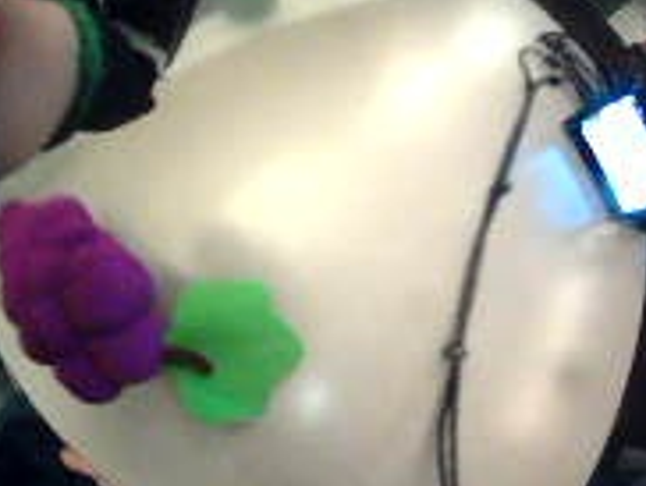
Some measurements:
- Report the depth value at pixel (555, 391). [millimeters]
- 147 millimeters.
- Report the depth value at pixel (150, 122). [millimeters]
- 161 millimeters.
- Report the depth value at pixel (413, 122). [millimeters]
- 182 millimeters.
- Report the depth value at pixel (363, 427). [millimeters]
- 133 millimeters.
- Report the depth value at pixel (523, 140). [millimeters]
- 197 millimeters.
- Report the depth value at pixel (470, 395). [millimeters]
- 144 millimeters.
